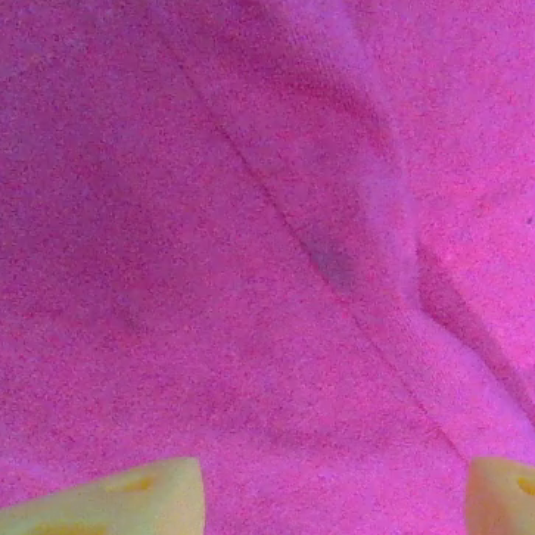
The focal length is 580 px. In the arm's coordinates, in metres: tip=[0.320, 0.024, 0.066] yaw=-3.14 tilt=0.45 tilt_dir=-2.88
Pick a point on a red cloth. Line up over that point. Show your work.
Red cloth: pixel (333, 211)
Going straight down, the gripper lands at: (241, 354)
Gap right in the image ~ 0.023 m
Gap up in the image ~ 0.033 m
Image right, in the arm's axes = (cos(yaw), sin(yaw)) = (cos(-3.14), sin(-3.14)) = (-1.000, -0.002)
Image up, in the arm's axes = (-sin(yaw), cos(yaw)) = (0.002, -1.000)
Move = gap right * image right + gap up * image up = 0.023 * (-1.000, -0.002) + 0.033 * (0.002, -1.000) = (-0.023, -0.033) m
New position = tip + move = (0.320, 0.024) + (-0.023, -0.033) = (0.297, -0.009) m
Length of the move = sqrt((-0.023)**2 + (-0.033)**2) = 0.040 m
Lined up already (within 0.02 m)? 0.040 >= 0.02, so no
